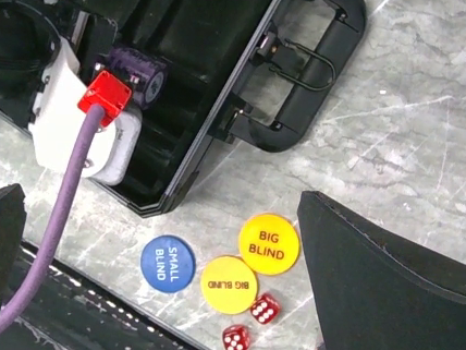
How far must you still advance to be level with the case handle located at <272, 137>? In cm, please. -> 15.4 centimetres more.
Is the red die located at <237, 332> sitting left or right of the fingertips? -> For the red die located at <237, 332>, it's right.
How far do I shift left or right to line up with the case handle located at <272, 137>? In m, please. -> 0.079 metres right or so.
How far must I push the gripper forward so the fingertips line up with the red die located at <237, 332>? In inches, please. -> I'd say 1.7 inches.
